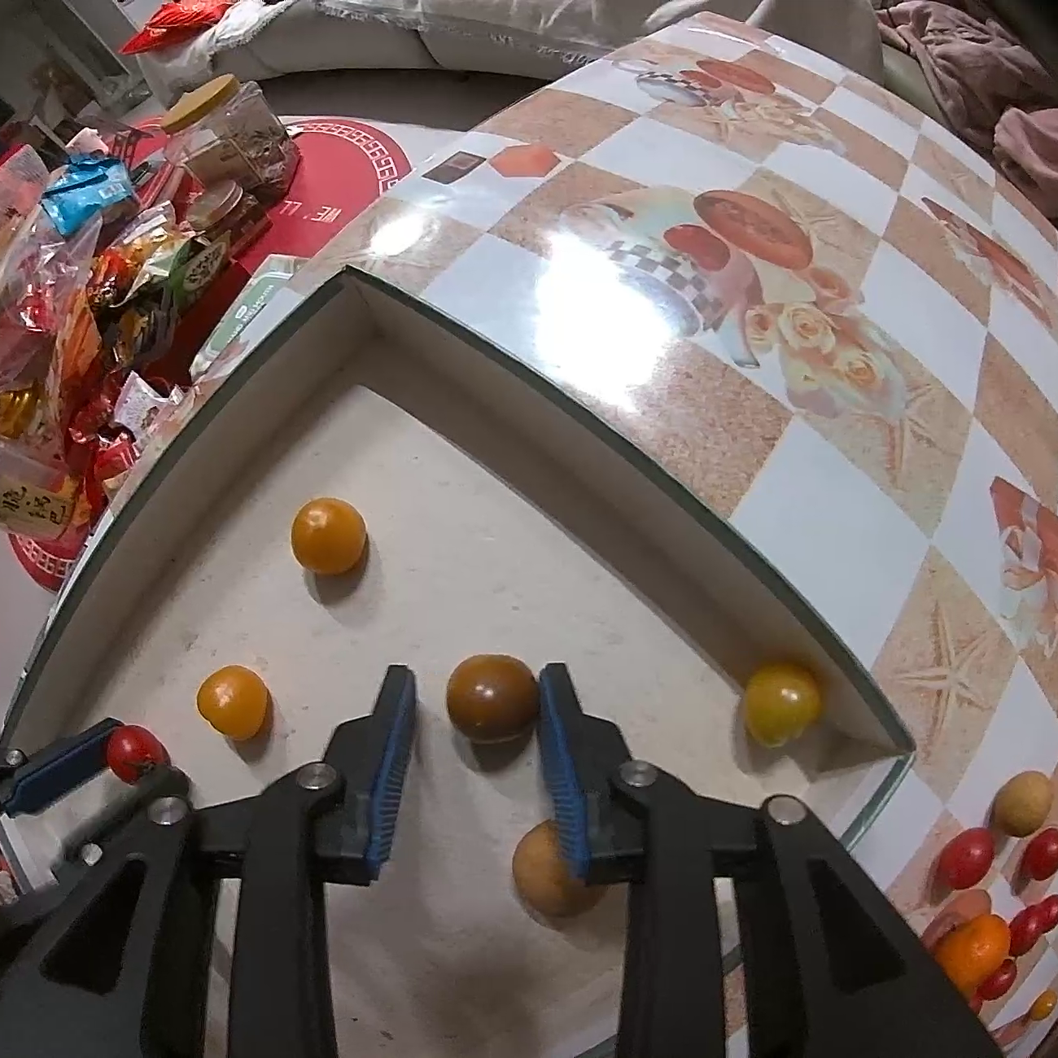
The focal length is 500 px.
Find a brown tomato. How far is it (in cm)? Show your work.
Pixel: (492, 697)
Endpoints: (491, 653), (491, 745)
Size in the image = 745 - 653 = 92 px
Real size ≈ 2.2 cm
Depth = focal length * real size / size in the image = 500 * 2.2 / 92 = 12.0 cm
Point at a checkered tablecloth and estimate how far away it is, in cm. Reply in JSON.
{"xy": [851, 285], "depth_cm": 13.3}
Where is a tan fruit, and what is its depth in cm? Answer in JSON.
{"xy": [547, 872], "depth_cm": 9.8}
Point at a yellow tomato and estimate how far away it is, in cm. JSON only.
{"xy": [780, 701], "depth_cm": 10.0}
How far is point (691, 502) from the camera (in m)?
0.10
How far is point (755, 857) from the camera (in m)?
0.06
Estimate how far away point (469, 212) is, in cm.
17.1
